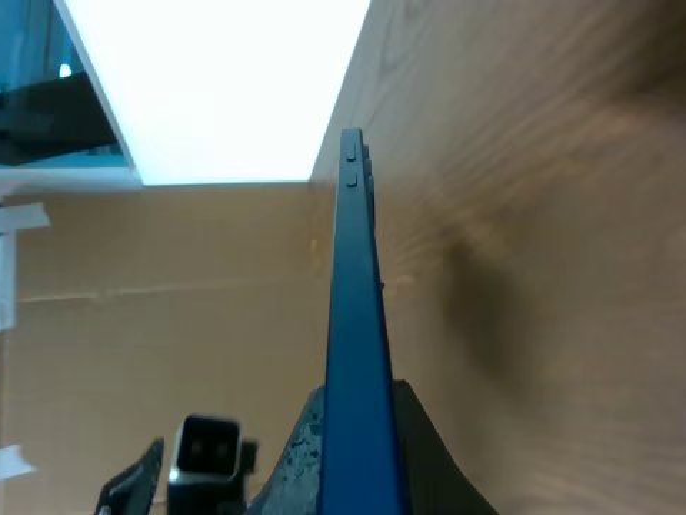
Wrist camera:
<question>is the camera less than 30 inches away from pixel (176, 465)</question>
<answer>yep</answer>
<question>Camera distance of pixel (652, 52)?</question>
<answer>8.0 inches</answer>
<question>How far is pixel (360, 291) from where the picture was taken?</question>
<answer>3.7 inches</answer>
<question>Find the depth of pixel (639, 113).</question>
<answer>8.3 inches</answer>
<question>pixel (80, 279) vs pixel (375, 118), which is further away</question>
<answer>pixel (80, 279)</answer>
